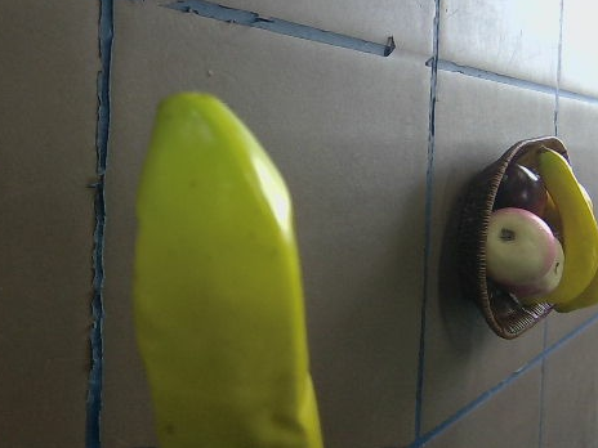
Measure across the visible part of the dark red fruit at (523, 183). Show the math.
True size ~ 4.5 cm
Opposite edges: (519, 208), (526, 167)
Size in pixels = sqrt((526 - 519)**2 + (208 - 167)**2) = 42 px
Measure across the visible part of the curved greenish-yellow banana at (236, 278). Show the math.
True size ~ 4.2 cm
Opposite edges: (133, 292), (299, 271)
Size in pixels = sqrt((299 - 133)**2 + (292 - 271)**2) = 167 px
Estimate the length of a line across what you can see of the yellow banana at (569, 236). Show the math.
True size ~ 16.0 cm
Opposite edges: (567, 163), (571, 301)
Size in pixels = sqrt((571 - 567)**2 + (301 - 163)**2) = 138 px
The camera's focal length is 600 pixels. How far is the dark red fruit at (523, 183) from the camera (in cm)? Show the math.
Depth = focal length * true size / size in pixels = 600 * 4.5 / 42 = 64.3 cm
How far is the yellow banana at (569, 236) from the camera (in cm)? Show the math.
Depth = focal length * true size / size in pixels = 600 * 16.0 / 138 = 69.6 cm
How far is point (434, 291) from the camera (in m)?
0.635
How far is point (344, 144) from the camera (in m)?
0.504
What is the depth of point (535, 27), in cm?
81.4
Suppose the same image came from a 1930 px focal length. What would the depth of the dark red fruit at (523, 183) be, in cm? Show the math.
Depth = focal length * true size / size in pixels = 1930 * 4.5 / 42 = 206.8 cm
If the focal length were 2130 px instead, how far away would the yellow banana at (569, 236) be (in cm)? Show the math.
Depth = focal length * true size / size in pixels = 2130 * 16.0 / 138 = 247.0 cm
